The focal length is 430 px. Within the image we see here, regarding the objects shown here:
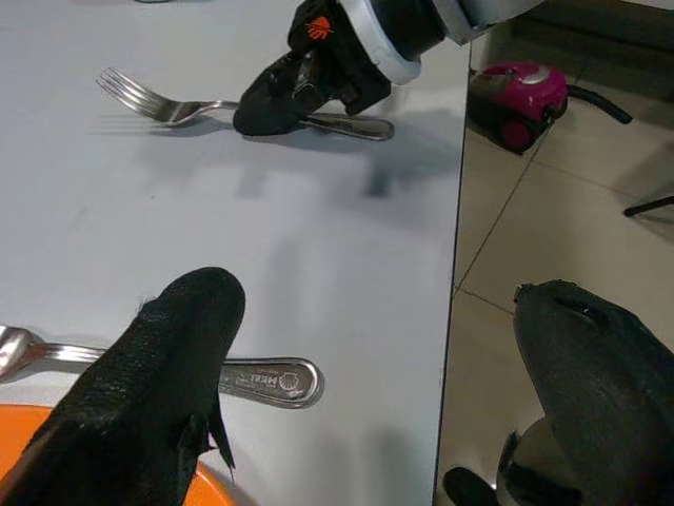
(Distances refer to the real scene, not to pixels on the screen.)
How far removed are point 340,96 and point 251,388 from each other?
0.156 meters

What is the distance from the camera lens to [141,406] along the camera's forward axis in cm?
6.1

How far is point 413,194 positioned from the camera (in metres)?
0.246

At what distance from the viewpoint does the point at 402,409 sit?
0.179m

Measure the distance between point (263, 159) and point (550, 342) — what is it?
0.709 feet

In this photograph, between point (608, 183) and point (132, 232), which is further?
point (608, 183)

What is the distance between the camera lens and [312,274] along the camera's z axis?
0.717ft

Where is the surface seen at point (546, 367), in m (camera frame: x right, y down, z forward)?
(0.041, 0.022, 0.086)

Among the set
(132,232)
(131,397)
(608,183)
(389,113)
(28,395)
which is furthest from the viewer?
(608,183)

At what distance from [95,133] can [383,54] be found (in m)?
0.204

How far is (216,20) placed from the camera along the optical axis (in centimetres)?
37.4

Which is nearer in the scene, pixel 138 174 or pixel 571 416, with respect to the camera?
pixel 571 416

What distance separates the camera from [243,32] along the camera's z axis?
0.358m

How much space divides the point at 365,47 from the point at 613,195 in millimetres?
1237

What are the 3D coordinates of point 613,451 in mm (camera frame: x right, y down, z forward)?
(43, 31, 68)

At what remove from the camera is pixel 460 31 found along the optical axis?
0.656 ft

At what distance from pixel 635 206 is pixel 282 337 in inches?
50.70

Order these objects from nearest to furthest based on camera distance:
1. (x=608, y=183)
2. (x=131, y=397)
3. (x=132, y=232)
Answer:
(x=131, y=397) < (x=132, y=232) < (x=608, y=183)

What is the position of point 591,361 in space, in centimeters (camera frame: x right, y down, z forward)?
(4.3, 1.8, 7.4)

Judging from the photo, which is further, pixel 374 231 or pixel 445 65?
pixel 445 65

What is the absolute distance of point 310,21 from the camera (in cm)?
20.7

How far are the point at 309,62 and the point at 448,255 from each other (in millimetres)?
120

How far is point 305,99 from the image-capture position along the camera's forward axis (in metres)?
0.216
